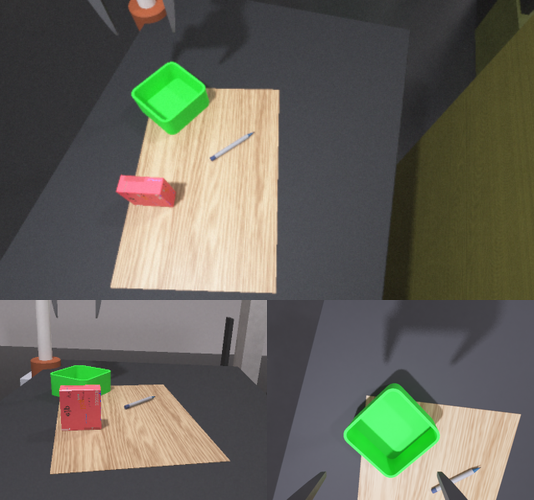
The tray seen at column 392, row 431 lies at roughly 31 cm from the camera.
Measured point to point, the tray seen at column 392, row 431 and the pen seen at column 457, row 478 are 15 cm apart.
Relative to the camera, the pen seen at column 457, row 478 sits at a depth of 32 cm.
